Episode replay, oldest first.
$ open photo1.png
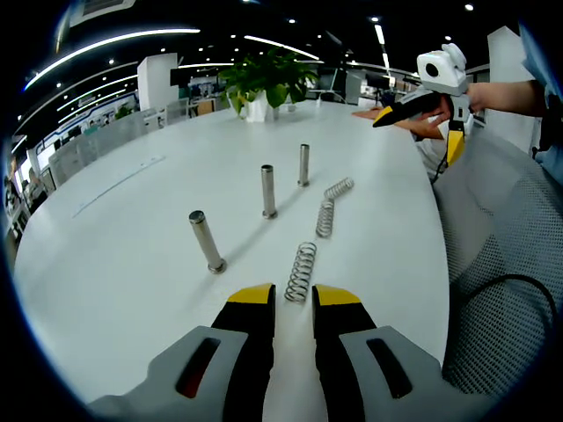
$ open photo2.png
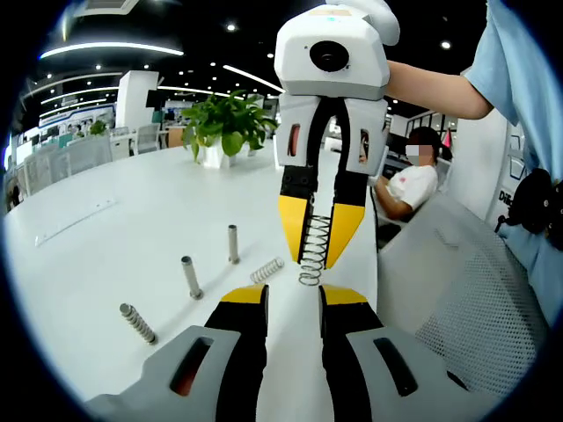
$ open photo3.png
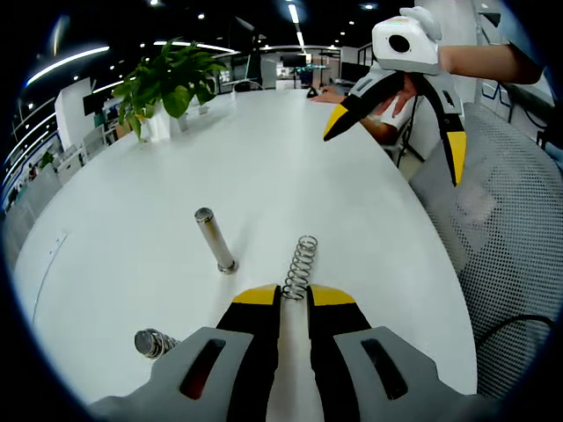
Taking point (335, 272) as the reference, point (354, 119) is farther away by 64mm.
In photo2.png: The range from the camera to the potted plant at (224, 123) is 546mm.
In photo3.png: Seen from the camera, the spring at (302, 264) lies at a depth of 137mm.
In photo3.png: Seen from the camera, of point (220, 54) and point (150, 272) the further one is point (220, 54).
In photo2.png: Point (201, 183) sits 498mm from the camera.
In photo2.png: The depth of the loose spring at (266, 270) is 230mm.
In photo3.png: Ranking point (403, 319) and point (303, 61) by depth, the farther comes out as point (303, 61).
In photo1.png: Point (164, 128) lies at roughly 765mm from the camera.
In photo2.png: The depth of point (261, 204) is 429mm.
